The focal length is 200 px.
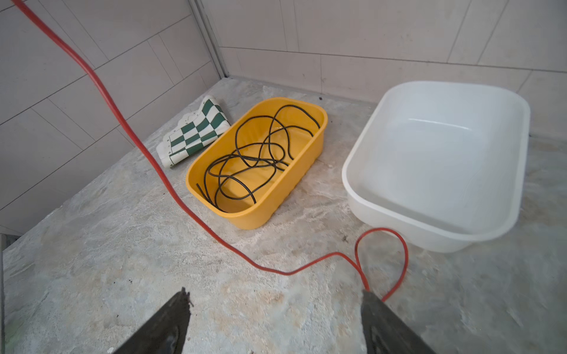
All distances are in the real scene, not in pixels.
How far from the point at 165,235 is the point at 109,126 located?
1.355 feet

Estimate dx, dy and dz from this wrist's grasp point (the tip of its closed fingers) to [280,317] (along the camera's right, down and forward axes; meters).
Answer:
(0.011, 0.093, 0.147)

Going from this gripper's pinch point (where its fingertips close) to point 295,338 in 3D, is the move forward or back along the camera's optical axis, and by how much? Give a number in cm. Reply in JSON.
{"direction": "forward", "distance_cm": 13.2}

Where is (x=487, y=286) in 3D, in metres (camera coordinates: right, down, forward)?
(0.227, 0.095, 0.211)

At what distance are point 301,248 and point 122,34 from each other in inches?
26.06

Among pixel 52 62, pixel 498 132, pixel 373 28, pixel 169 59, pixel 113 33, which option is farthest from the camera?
pixel 169 59

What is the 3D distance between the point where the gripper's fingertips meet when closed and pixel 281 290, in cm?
17.9

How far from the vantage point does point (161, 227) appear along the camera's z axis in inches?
14.61

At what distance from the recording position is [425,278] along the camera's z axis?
227 mm

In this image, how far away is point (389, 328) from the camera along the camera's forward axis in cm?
6.8

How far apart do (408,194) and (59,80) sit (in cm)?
75.5

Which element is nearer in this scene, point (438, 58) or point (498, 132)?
point (498, 132)

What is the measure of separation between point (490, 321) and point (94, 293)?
1.724 feet

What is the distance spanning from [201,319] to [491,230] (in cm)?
33.1

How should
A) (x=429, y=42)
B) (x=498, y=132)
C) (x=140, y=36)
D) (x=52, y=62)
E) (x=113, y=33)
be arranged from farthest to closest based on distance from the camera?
(x=140, y=36), (x=113, y=33), (x=52, y=62), (x=429, y=42), (x=498, y=132)

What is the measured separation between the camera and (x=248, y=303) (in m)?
0.259

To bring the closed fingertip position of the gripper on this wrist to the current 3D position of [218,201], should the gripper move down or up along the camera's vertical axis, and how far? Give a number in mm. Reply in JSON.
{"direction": "up", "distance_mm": 31}

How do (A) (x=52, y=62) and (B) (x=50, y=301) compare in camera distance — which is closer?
(B) (x=50, y=301)

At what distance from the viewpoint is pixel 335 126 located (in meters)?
0.406

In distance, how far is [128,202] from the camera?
436 millimetres

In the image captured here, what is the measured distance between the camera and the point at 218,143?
0.366 metres

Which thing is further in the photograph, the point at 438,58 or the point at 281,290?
the point at 438,58

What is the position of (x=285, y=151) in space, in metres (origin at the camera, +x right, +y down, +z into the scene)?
(0.023, -0.072, 0.392)

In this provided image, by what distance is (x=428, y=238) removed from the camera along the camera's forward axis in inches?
8.15

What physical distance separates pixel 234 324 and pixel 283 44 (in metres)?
0.562

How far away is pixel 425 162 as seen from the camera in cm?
30.5

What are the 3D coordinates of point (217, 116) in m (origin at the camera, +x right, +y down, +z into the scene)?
(-0.139, -0.173, 0.494)
